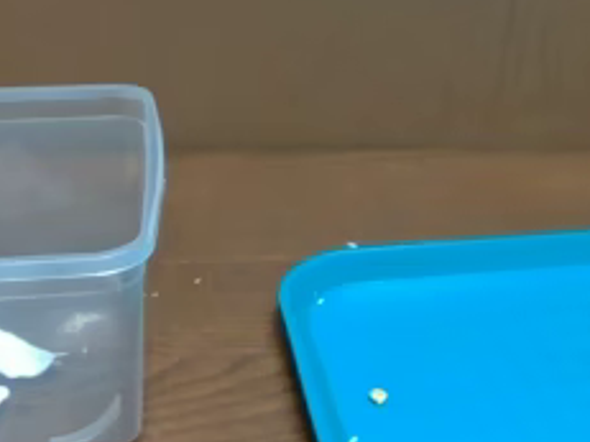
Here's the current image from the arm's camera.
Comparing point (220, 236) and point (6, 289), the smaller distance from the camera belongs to point (6, 289).
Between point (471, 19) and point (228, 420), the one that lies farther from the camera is point (471, 19).
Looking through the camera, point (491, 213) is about 541 millimeters away.
